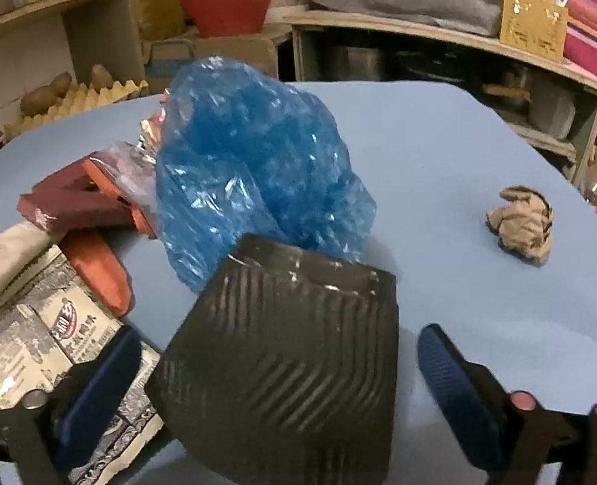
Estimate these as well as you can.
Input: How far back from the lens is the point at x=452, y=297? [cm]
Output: Estimated at 17.1 cm.
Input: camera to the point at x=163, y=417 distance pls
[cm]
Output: The point at x=163, y=417 sits about 9.4 cm away.
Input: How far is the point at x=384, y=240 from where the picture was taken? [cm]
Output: Close to 20.6 cm.
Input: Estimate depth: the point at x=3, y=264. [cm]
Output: Maybe 13.5 cm.
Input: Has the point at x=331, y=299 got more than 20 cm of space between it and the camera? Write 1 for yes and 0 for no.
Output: 0
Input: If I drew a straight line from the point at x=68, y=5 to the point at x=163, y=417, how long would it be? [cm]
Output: Roughly 86.6 cm in a straight line.
